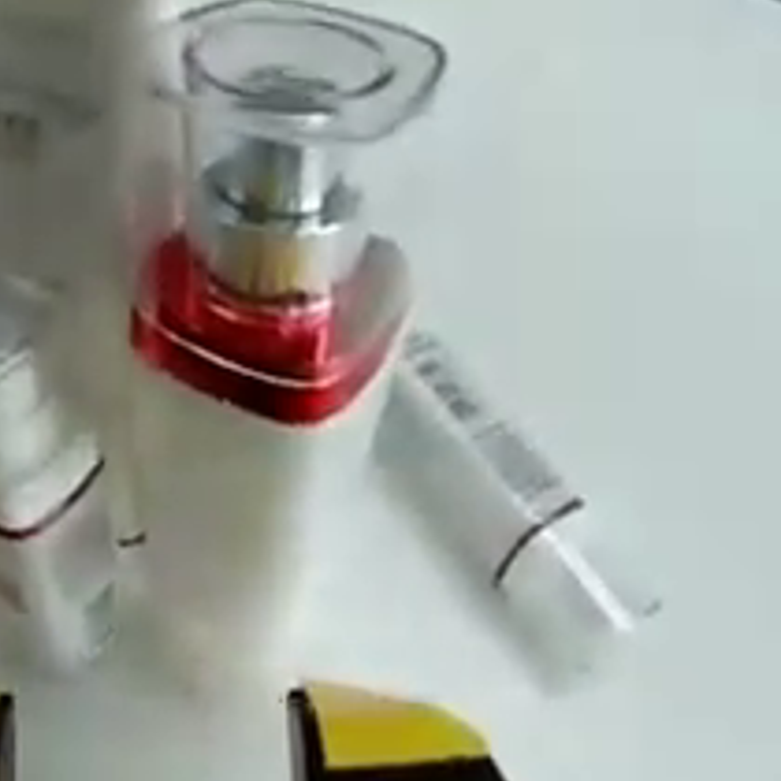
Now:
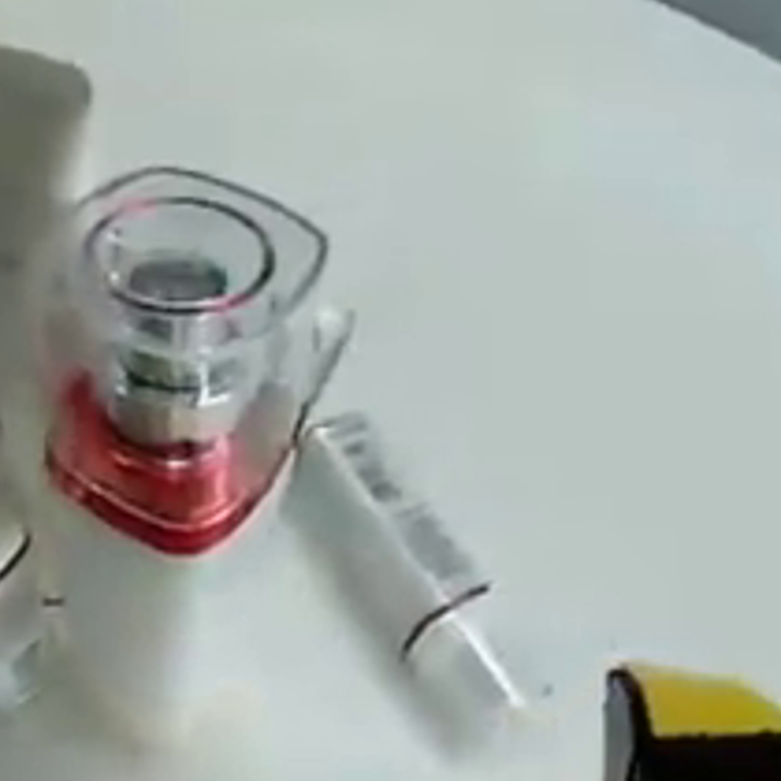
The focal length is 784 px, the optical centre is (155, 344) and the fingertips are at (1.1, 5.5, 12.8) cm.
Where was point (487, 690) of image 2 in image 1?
[588, 612]
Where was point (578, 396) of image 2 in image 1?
[638, 319]
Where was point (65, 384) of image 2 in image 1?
[152, 241]
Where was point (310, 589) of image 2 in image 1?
[391, 521]
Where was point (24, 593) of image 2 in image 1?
[98, 522]
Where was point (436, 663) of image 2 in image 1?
[533, 587]
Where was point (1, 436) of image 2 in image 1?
[74, 328]
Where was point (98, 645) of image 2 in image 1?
[184, 574]
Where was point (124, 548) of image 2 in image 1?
[228, 421]
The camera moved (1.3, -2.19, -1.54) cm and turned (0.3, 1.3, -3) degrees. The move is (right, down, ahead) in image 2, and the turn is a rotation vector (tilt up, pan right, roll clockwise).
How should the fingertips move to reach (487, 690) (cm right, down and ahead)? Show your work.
In image 1: (588, 612)
Lens distortion: too large to triangulate
Estimated depth ≈ 20.0 cm
Right of the camera ≈ 9.8 cm
Down from the camera ≈ 10.2 cm
From the fingertips = (right, down, depth) − fingertips = (9.8, 10.2, 20.0) − (1.1, 5.5, 12.8) = (8.7, 4.7, 7.2) cm
Is that point where the fingertips would close? no
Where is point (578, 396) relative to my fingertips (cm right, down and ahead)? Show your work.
In image 1: (638, 319)
Lens distortion: too large to triangulate
Estimated depth ≈ 31.1 cm
Right of the camera ≈ 18.7 cm
Down from the camera ≈ 2.3 cm
From the fingertips = (right, down, depth) − fingertips = (18.7, 2.3, 31.1) − (1.1, 5.5, 12.8) = (17.6, -3.2, 18.3) cm
Is that point where the fingertips would close? no
